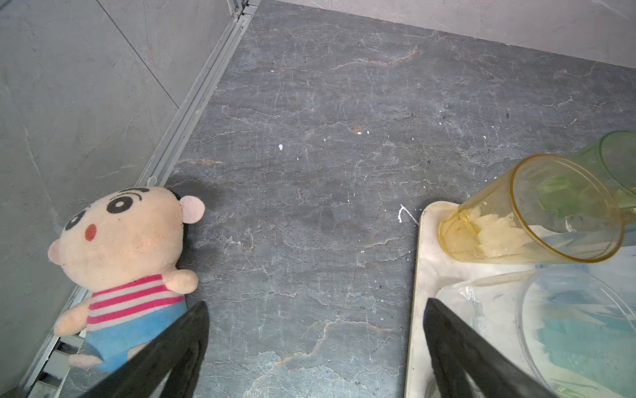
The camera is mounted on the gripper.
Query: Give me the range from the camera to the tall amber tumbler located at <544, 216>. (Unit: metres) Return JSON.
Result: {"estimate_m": 0.217}
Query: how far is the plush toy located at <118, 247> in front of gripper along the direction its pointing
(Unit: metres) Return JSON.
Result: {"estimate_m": 0.105}
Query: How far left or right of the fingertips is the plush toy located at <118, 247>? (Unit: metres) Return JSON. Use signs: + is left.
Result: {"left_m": 0.191}
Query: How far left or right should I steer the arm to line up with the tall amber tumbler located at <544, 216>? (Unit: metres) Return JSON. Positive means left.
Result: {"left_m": -0.222}
